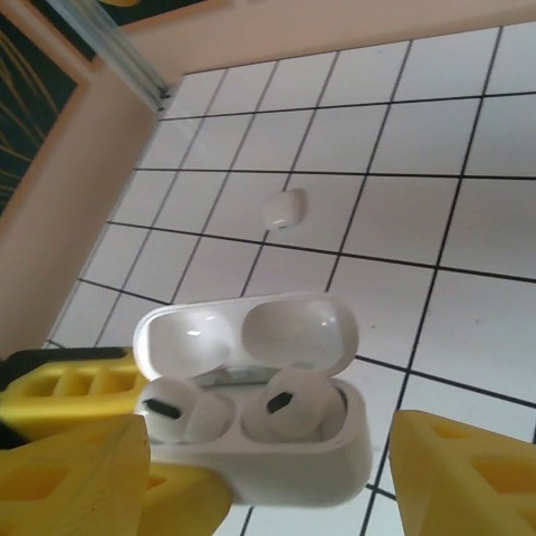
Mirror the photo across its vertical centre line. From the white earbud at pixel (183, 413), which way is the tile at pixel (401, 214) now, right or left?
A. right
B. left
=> B
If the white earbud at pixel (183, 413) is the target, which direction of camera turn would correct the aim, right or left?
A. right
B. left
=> B
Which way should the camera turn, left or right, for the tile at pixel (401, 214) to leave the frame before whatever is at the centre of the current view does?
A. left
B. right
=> A
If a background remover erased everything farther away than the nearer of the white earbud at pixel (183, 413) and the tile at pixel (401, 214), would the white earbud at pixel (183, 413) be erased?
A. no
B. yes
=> A
